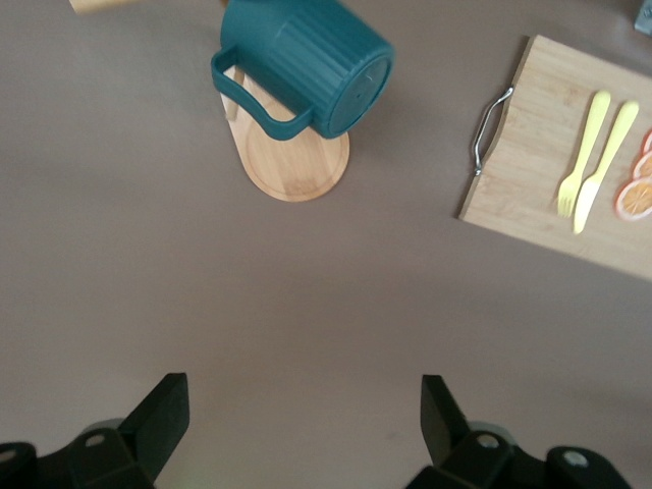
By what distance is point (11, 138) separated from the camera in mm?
481

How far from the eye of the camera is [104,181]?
19.75 inches

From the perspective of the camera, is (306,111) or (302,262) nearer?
(306,111)

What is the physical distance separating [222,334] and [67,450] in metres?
0.47

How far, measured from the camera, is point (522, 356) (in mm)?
606

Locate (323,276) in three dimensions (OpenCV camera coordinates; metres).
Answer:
(-0.008, 0.039, 0.553)

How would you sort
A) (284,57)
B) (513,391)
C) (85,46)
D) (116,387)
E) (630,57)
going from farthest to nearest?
1. (513,391)
2. (116,387)
3. (630,57)
4. (85,46)
5. (284,57)

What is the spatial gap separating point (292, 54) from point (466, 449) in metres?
0.23

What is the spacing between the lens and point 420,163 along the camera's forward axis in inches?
20.50

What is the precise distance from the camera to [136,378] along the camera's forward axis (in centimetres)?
57.4

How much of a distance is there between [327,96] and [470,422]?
584 mm

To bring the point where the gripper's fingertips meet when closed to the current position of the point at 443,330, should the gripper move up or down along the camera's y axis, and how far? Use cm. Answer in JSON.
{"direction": "down", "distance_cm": 5.9}

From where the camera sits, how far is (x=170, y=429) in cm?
13.6

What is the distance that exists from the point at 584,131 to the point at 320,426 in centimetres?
55.9

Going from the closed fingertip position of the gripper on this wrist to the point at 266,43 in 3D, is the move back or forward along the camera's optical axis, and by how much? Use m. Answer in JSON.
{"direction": "forward", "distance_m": 0.085}

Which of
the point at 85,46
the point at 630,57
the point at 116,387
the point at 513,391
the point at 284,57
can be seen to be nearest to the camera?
the point at 284,57

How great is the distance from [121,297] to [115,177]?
164mm

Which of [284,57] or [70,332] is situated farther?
[70,332]

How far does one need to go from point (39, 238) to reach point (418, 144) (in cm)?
51.2

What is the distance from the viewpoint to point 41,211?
1.659 feet

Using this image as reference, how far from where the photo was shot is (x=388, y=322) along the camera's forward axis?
1.894 ft

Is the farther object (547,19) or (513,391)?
(513,391)

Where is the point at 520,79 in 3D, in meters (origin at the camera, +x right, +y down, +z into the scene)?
(0.236, -0.209, 0.485)

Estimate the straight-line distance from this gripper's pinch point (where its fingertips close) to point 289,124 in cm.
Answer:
17.0

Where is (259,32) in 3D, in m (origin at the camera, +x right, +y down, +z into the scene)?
(-0.044, -0.138, 0.249)

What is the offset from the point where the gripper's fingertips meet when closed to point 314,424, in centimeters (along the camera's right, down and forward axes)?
(-1.3, 21.1, 44.9)

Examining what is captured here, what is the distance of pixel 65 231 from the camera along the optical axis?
51.4 cm
